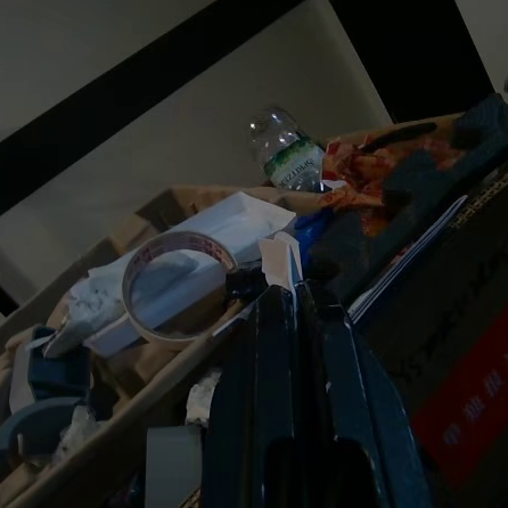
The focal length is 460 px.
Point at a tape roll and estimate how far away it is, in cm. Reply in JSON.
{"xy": [177, 283], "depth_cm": 32.7}
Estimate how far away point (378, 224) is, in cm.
27.7
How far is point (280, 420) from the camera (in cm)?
6.7
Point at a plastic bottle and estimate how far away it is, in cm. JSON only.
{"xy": [286, 156], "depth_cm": 48.9}
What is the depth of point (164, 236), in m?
0.330
